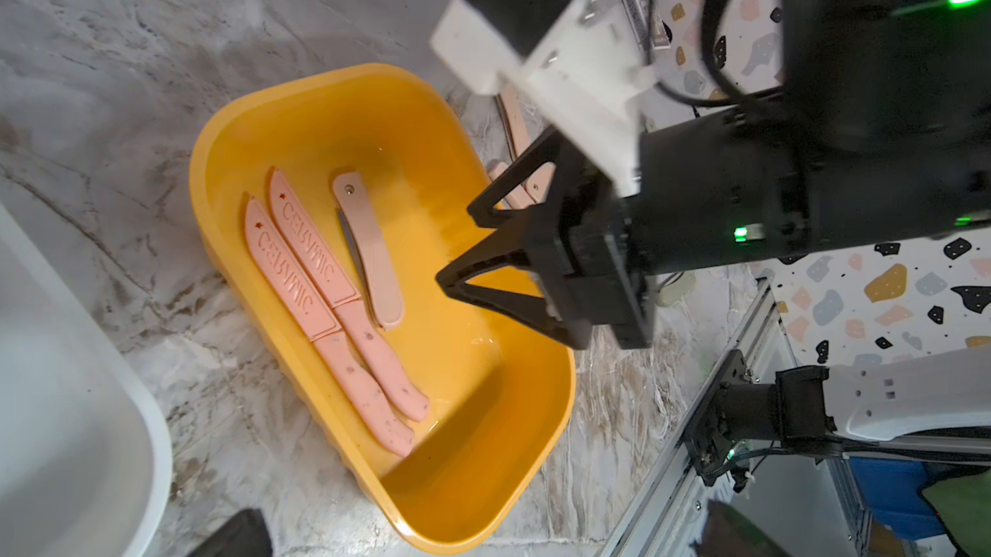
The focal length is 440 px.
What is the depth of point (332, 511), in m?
0.25
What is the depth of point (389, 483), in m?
0.27
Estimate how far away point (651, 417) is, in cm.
47.1
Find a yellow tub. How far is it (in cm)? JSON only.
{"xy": [363, 119], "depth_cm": 28.1}
